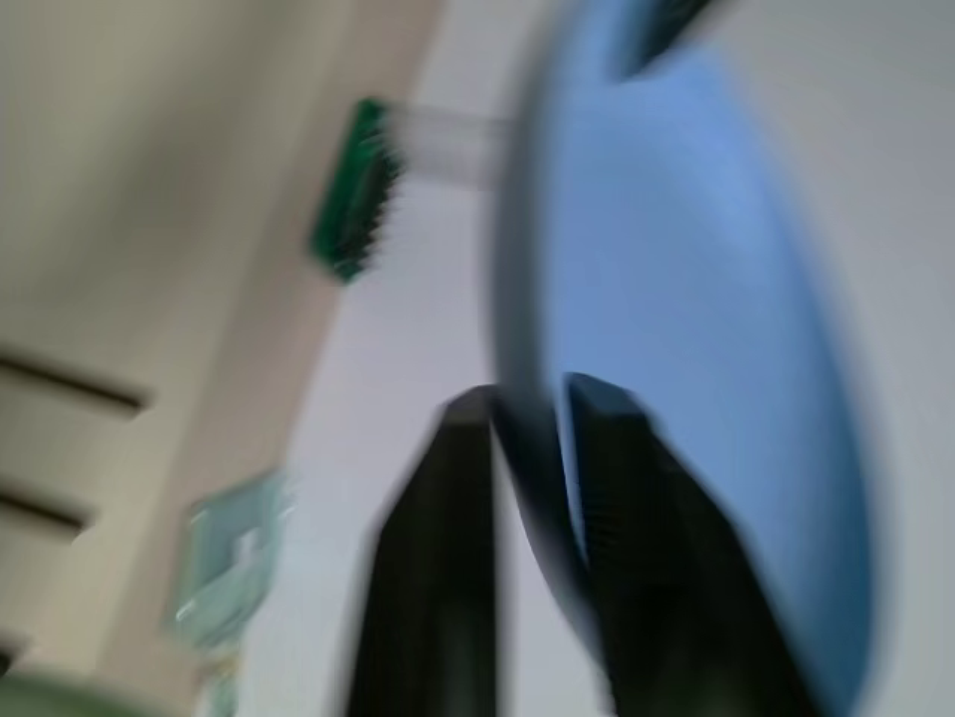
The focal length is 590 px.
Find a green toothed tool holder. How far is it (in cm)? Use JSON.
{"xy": [357, 208], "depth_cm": 53.0}
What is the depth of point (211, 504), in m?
0.450
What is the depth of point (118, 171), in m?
0.274
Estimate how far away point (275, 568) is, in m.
0.559
